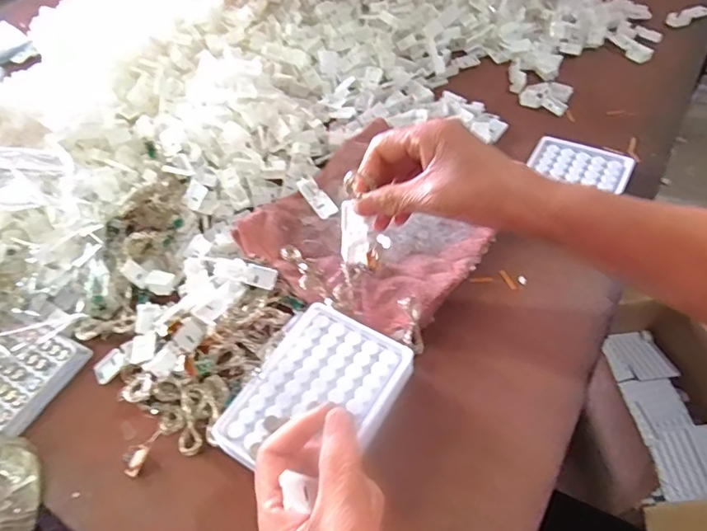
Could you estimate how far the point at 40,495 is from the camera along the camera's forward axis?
37.2cm

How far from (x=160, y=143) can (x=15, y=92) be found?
0.216 metres

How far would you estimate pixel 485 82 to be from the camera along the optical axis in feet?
2.125

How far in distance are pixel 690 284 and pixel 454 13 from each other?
0.525 meters

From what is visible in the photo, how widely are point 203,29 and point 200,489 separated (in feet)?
1.881

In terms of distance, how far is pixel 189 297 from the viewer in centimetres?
44.5

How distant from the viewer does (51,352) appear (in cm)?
44.2

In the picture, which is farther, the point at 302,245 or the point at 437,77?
the point at 437,77

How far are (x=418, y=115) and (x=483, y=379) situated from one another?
1.131 ft

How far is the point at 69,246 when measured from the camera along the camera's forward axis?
1.614 ft

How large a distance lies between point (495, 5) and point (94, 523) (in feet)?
2.435

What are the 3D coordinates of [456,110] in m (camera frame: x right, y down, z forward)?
(0.126, -0.189, 0.597)

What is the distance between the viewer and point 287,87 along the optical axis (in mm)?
641

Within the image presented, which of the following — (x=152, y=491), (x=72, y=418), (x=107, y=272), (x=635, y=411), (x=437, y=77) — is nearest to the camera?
(x=152, y=491)

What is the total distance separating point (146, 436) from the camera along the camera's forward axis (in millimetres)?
397

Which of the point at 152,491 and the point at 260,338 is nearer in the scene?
the point at 152,491

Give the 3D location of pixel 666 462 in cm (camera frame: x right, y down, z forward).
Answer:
(59.8, 37.8, 94.0)

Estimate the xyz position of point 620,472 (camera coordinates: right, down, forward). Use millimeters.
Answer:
(454, 350, 833)

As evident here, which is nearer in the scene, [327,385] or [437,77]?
[327,385]

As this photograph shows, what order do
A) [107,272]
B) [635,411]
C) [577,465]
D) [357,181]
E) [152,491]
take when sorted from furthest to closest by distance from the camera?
1. [577,465]
2. [635,411]
3. [107,272]
4. [152,491]
5. [357,181]

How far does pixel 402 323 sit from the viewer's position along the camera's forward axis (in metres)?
0.412

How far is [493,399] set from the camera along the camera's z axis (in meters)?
0.379

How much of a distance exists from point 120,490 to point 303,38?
1.850 ft
